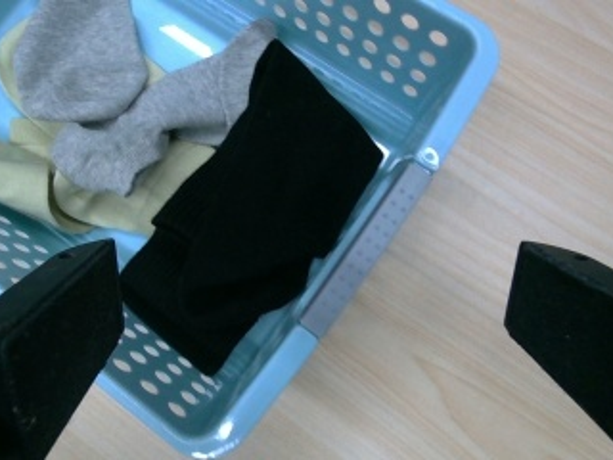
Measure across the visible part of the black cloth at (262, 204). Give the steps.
True span ≈ 15.7 cm
Opposite edges: (171, 343), (332, 98)
Span in pixels = √((332 - 171)² + (343 - 98)²) = 293 px
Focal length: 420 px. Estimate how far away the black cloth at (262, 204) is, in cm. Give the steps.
Distance = focal length × true span / span in pixels = 420 × 15.7 / 293 = 22.5 cm
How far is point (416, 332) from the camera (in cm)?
23.7
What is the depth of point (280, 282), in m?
0.22
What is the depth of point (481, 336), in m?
0.23
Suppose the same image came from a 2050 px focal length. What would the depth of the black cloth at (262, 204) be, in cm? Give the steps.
Distance = focal length × true span / span in pixels = 2050 × 15.7 / 293 = 109.8 cm
